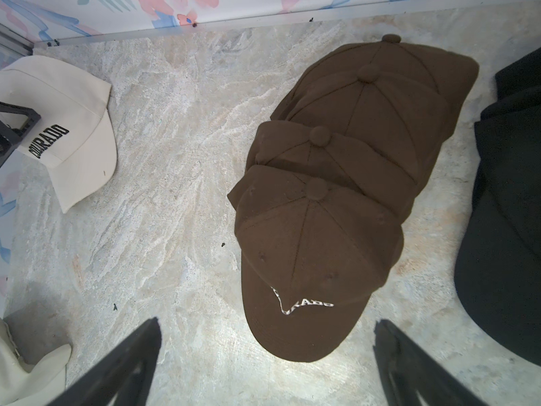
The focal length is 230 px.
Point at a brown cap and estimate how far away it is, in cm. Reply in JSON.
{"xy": [293, 147], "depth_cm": 18.2}
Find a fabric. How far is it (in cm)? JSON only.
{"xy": [70, 141], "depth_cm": 39.0}
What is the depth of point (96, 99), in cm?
40.2
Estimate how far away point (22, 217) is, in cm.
46.6
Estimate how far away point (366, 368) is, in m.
0.28
